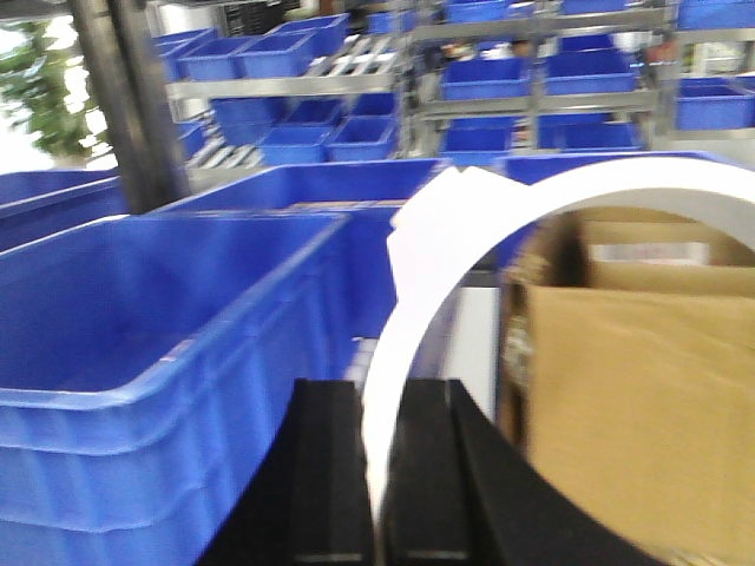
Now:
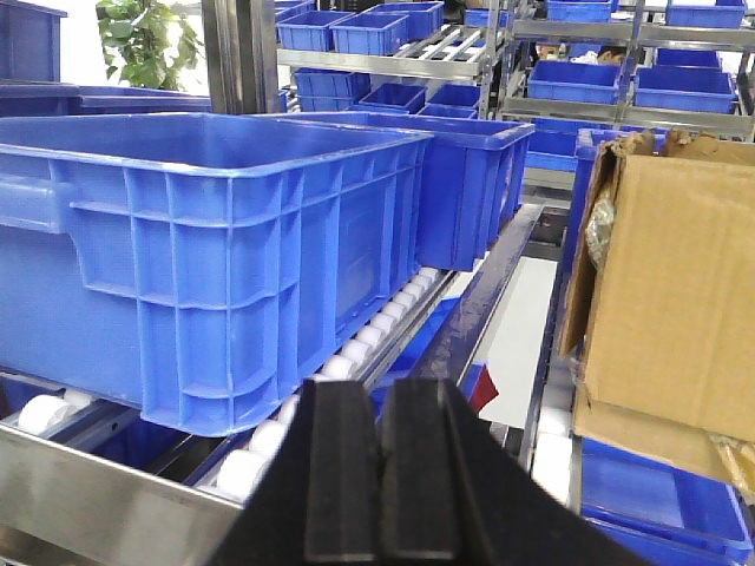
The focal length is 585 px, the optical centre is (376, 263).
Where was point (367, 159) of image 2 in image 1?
[281, 283]
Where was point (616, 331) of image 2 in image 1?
[552, 456]
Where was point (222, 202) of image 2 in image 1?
[124, 426]
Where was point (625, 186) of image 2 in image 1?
[536, 319]
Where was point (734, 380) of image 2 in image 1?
[669, 492]
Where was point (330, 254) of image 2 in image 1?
[258, 400]
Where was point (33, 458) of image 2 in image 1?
out of view
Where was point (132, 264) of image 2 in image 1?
[39, 493]
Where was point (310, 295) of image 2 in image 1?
[243, 453]
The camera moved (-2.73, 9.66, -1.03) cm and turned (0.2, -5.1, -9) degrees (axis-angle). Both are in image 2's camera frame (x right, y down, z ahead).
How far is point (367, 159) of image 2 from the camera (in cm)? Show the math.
Same point in image 1: (281, 283)
Lens distortion: small
With the camera's turn undone = (281, 283) rotated by (-0.2, 5.1, 9) degrees = (332, 274)
Parallax in y = 274 - 159 = 115 px
Pixels from centre = 274 - 263 = 11 px
Depth = (focal length * move down - pixels from centre * move ahead) / parallax = (585 * 9.66 - 11 * (-1.03)) / 115 = (5651.1 - (-11.33)) / 115 = 5662.43 / 115 = 49.2 cm
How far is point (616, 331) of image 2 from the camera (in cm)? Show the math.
Same point in image 1: (552, 456)
Lens distortion: small
With the camera's turn undone = (552, 456) rotated by (-0.2, 5.1, 9) degrees = (577, 494)
Parallax in y = 494 - 331 = 163 px
Pixels from centre = 494 - 263 = 231 px
Depth = (focal length * move down - pixels from centre * move ahead) / parallax = (585 * 9.66 - 231 * (-1.03)) / 163 = (5651.1 - (-237.93)) / 163 = 5889.03 / 163 = 36.1 cm
